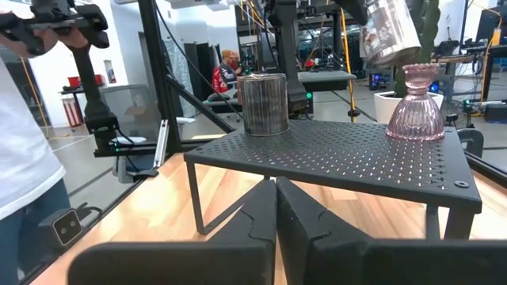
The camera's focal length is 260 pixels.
Operator: teleop check: sideways distance from claw to the black perforated tray at (337, 154)? Give it in mm. Answer in JSON. Use signs: + is right.
Robot: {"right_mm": 90}
Operator: Would the gripper still be short of the black perforated tray at (337, 154) after advancing 80 mm in the direction it points? Answer in JSON.
Robot: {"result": true}
